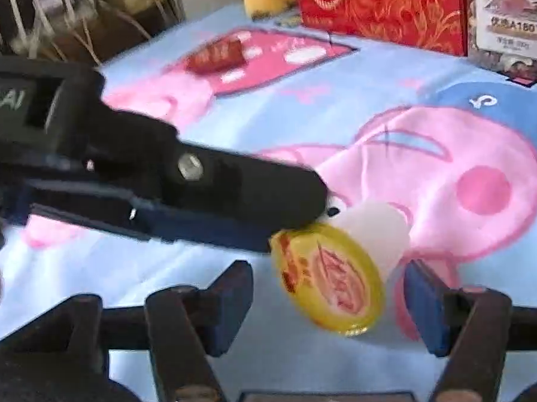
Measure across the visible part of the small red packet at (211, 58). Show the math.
Physical size: about 6.4 cm
Edges: (185, 68), (243, 47)
Size in pixels = sqrt((243 - 185)^2 + (68 - 47)^2) = 62 px
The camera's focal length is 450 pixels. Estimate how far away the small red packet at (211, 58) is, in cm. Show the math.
Distance = focal length * physical size / size in pixels = 450 * 6.4 / 62 = 46.5 cm
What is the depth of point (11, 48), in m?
0.585
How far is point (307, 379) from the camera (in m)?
0.148
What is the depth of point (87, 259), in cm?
22.2
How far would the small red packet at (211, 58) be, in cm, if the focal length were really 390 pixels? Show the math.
Distance = focal length * physical size / size in pixels = 390 * 6.4 / 62 = 40.3 cm
